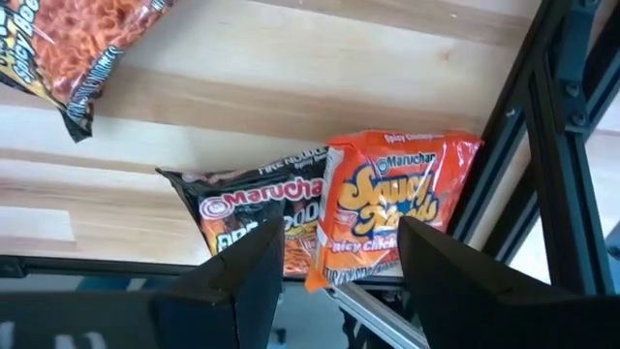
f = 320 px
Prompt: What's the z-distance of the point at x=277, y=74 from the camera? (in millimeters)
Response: The point at x=277, y=74 appears at a camera distance of 223 millimeters.

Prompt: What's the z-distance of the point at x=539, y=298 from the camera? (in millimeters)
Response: The point at x=539, y=298 appears at a camera distance of 53 millimeters.

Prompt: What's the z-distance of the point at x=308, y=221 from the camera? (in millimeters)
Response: The point at x=308, y=221 appears at a camera distance of 236 millimeters.

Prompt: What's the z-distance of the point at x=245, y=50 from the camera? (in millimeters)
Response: The point at x=245, y=50 appears at a camera distance of 214 millimeters.

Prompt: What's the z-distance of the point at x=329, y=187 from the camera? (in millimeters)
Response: The point at x=329, y=187 appears at a camera distance of 204 millimeters.

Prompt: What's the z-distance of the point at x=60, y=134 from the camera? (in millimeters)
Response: The point at x=60, y=134 appears at a camera distance of 233 millimeters.

